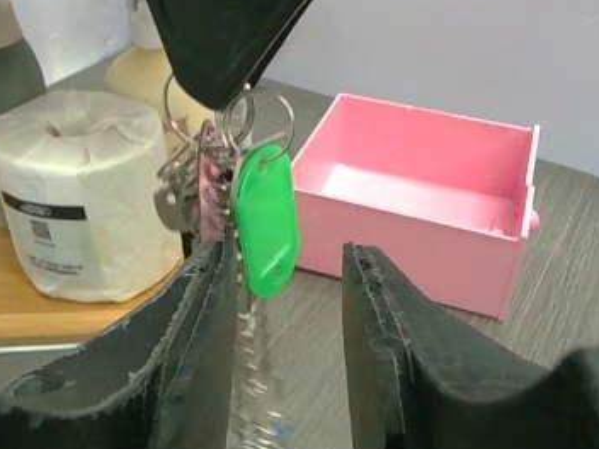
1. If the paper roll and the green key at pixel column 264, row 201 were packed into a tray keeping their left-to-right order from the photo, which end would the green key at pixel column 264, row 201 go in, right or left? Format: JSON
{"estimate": "right"}
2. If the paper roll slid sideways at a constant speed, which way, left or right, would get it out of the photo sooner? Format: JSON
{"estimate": "left"}
